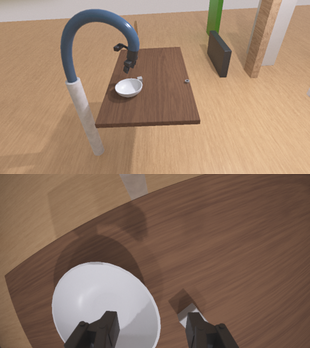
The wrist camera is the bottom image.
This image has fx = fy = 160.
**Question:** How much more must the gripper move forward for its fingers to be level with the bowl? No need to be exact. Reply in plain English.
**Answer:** 10 centimeters forward.

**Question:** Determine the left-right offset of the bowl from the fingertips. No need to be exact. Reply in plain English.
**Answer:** About 8 centimeters to the left.

